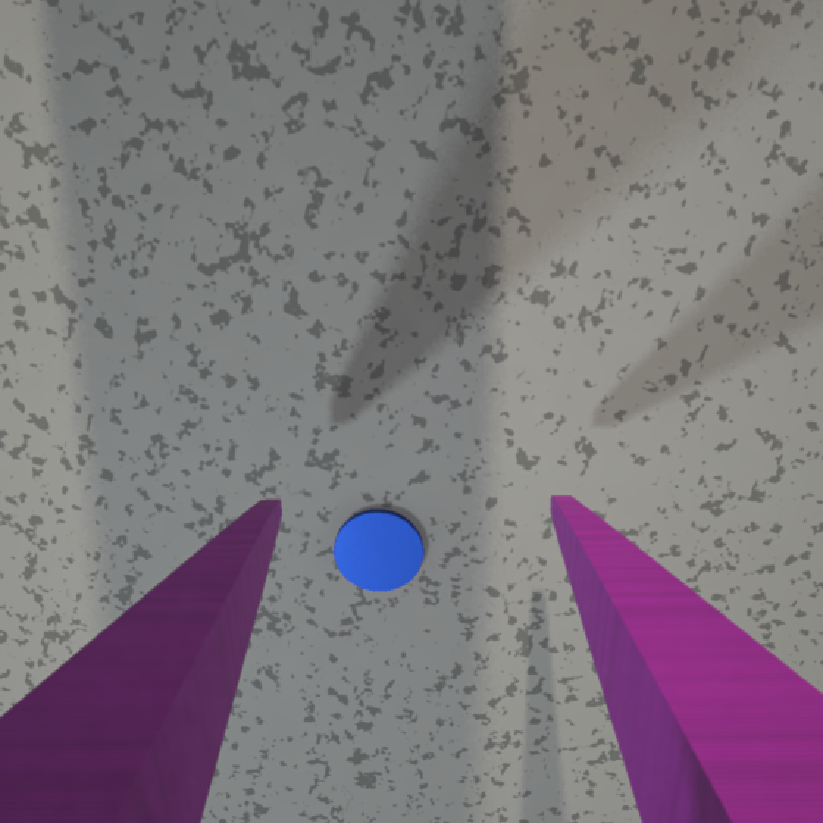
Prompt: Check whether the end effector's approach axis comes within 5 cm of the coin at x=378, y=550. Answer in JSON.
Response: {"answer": true}

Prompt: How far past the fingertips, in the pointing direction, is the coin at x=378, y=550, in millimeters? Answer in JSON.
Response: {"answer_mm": 15}

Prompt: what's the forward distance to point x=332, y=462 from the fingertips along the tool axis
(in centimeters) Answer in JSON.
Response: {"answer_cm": 1.8}

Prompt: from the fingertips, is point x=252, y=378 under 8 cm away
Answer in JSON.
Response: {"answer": true}

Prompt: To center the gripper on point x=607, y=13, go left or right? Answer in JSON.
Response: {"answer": "right"}

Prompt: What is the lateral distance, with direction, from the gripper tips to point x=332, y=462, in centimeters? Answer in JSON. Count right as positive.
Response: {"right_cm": -2.0}

